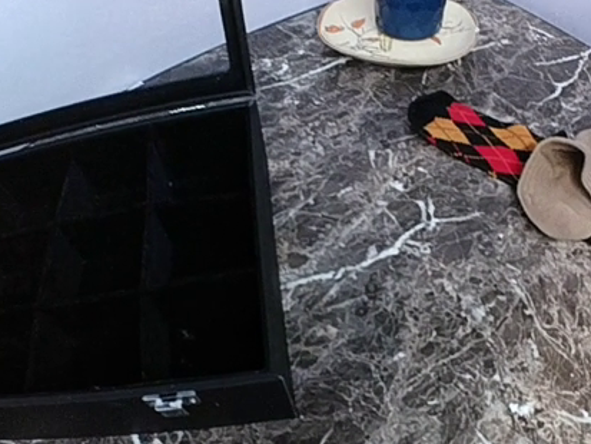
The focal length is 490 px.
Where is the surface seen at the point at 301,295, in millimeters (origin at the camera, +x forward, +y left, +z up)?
(368, -4, -55)

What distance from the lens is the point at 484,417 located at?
0.293 metres

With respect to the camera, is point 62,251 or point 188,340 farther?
point 62,251

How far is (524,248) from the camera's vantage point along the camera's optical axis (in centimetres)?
37.2

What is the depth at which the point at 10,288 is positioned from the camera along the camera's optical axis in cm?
38.3

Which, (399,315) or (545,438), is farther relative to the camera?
(399,315)

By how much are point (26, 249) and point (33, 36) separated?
0.206 m

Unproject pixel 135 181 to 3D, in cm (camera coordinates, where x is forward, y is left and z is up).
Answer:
(43.4, 14.6, 3.8)

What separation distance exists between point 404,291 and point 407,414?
9.6 cm

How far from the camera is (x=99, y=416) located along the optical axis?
0.897 ft

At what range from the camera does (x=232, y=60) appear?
38.7cm

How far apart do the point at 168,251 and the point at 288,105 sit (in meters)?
0.218

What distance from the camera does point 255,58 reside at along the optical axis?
22.85 inches

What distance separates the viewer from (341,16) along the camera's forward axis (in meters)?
0.596

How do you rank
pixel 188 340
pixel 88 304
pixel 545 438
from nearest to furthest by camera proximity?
pixel 545 438
pixel 88 304
pixel 188 340

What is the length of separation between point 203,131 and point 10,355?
9.63 inches

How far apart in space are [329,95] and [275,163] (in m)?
0.114

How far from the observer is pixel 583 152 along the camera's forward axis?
0.375 meters

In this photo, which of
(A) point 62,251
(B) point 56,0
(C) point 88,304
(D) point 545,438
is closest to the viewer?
(D) point 545,438

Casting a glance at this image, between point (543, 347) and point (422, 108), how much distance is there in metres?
0.262

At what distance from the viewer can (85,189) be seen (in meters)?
0.421

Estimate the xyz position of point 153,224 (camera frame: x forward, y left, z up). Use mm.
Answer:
(363, 107, -1)

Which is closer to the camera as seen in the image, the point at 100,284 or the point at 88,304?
the point at 88,304
